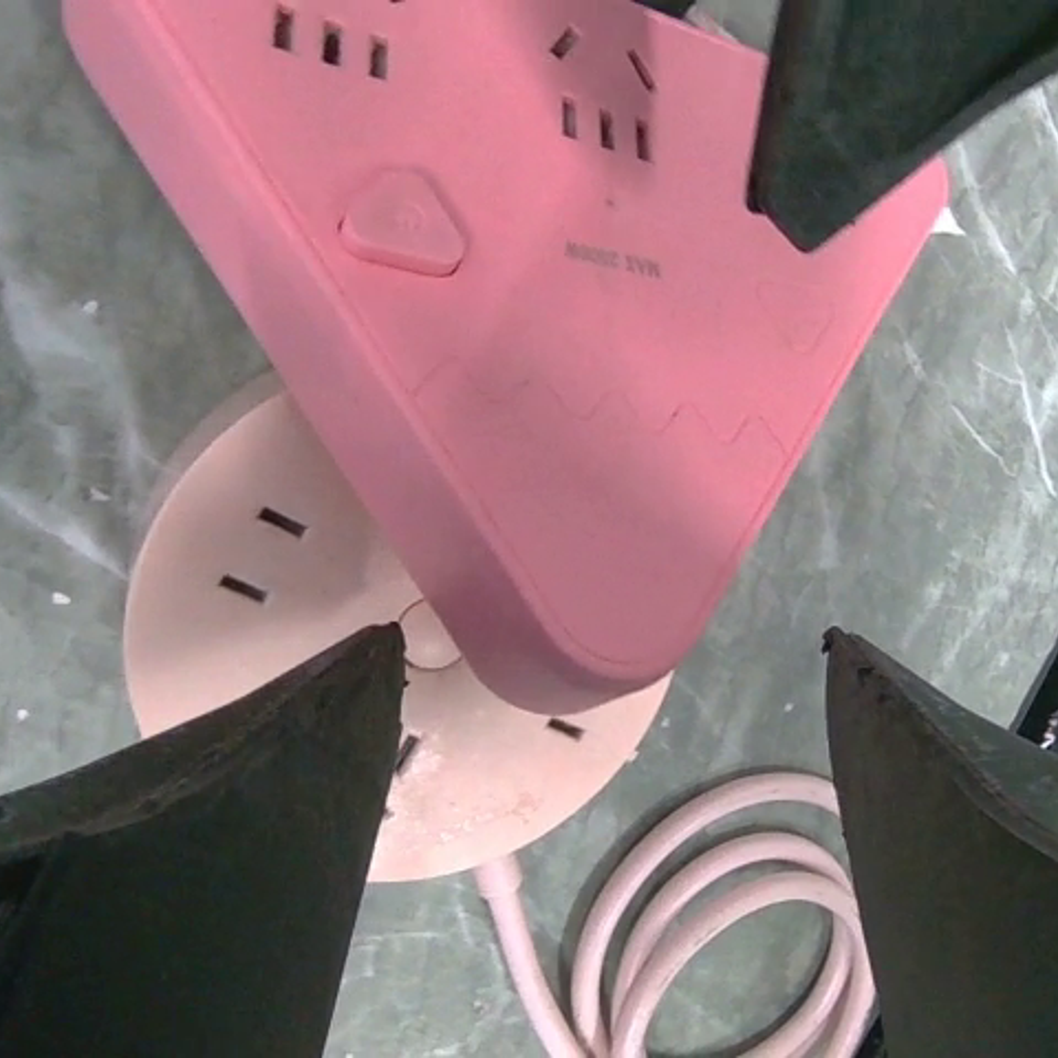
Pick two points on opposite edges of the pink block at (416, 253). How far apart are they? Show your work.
Physical size ≈ 11.8 cm
Opposite edges: (82, 62), (792, 468)
Apparent size = sqrt((792 - 82)^2 + (468 - 62)^2) = 818 px
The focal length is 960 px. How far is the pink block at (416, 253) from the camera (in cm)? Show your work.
Distance = focal length * physical size / apparent size = 960 * 11.8 / 818 = 13.8 cm
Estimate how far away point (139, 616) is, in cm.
14.9
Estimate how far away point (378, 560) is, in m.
0.16
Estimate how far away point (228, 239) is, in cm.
12.8
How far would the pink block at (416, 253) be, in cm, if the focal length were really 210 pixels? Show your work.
Distance = focal length * physical size / apparent size = 210 * 11.8 / 818 = 3.0 cm
